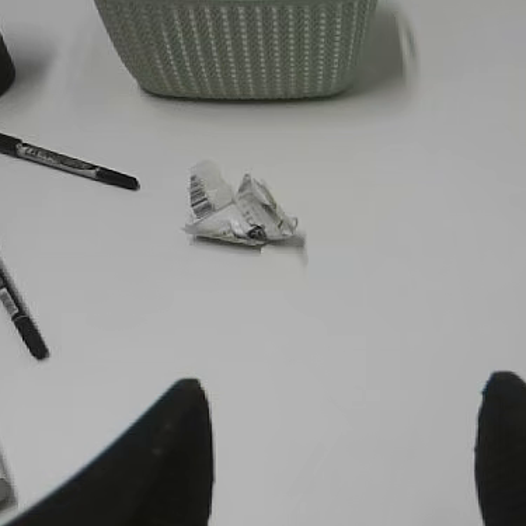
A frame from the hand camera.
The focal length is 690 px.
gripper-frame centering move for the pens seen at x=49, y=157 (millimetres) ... left: 196 / down: 42
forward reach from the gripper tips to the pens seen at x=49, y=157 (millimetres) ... 369
